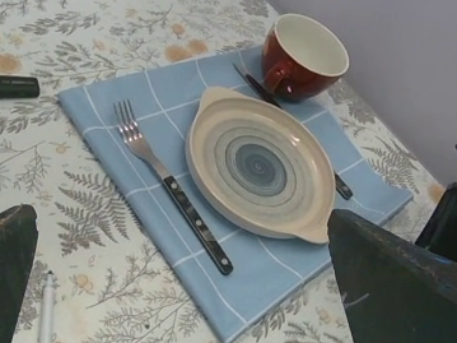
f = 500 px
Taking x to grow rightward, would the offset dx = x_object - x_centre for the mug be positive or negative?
positive
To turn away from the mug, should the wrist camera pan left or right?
left
